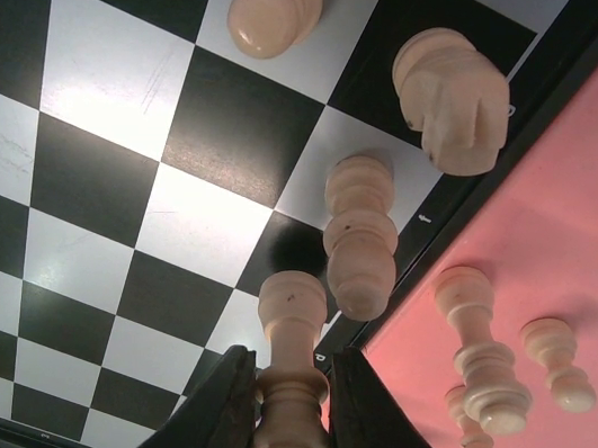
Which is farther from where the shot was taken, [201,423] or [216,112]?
[216,112]

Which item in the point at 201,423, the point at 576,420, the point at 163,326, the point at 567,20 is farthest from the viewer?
the point at 576,420

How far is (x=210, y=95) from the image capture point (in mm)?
101

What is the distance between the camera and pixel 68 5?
0.092 metres

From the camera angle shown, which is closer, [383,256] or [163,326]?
[383,256]

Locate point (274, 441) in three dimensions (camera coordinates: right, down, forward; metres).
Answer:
(-0.005, 0.040, 0.082)

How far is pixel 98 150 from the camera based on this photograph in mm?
111

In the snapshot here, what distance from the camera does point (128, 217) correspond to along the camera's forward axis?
123 millimetres

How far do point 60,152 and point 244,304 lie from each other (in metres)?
0.068

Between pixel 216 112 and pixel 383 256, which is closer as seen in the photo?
pixel 383 256

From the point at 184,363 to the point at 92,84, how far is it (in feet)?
0.327

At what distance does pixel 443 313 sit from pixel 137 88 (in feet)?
0.346

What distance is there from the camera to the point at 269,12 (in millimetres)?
66

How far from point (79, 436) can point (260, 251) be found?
0.468 ft

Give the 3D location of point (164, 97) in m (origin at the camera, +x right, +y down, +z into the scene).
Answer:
(-0.031, -0.030, 0.102)

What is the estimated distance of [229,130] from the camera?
0.105 m

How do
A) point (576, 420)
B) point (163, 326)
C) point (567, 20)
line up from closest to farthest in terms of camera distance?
point (567, 20) → point (163, 326) → point (576, 420)

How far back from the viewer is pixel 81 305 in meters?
0.145

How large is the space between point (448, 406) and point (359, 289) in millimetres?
124

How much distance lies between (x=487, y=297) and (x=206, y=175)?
8.9 centimetres

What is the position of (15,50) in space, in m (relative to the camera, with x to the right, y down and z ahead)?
(-0.066, -0.040, 0.099)

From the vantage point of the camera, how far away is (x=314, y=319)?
0.110 metres

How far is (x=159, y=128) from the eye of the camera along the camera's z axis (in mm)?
107
